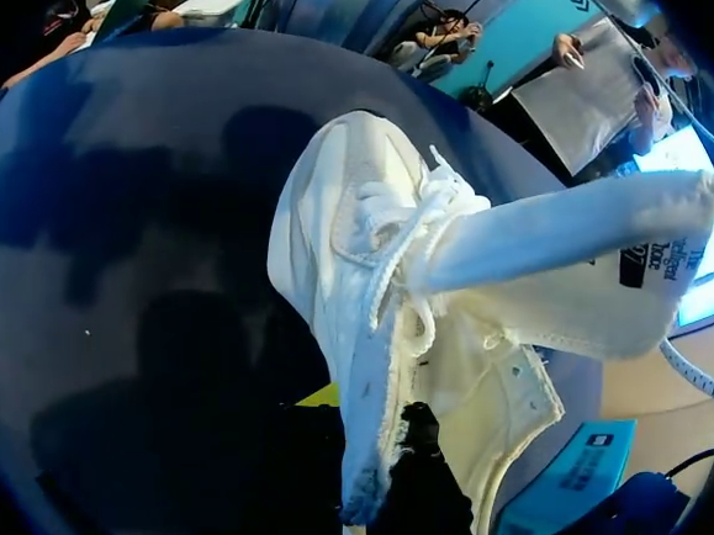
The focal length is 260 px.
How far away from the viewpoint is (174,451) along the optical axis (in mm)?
97

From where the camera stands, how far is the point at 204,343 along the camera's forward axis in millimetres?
129

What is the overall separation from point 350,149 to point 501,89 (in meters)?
2.84

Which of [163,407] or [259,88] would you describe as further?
[259,88]

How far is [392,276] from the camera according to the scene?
83 millimetres

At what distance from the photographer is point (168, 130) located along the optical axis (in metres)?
0.15

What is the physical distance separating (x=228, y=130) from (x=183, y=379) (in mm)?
186

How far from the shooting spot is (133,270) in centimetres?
11.8

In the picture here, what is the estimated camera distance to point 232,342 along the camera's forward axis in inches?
5.39

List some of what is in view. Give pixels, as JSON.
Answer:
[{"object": "tongue", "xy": [567, 266]}]

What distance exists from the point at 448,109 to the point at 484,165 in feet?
0.37

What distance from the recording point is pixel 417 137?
27.4 centimetres

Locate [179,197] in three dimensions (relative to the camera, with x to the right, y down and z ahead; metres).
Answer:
(-0.121, -0.049, 0.144)

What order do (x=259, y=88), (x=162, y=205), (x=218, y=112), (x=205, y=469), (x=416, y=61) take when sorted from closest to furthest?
(x=205, y=469) < (x=162, y=205) < (x=218, y=112) < (x=259, y=88) < (x=416, y=61)

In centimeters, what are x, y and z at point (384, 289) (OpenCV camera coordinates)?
(0.9, 0.7, 8.2)

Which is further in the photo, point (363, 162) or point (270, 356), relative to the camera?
point (270, 356)

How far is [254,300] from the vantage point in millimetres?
150

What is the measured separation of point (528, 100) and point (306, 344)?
114.6 cm
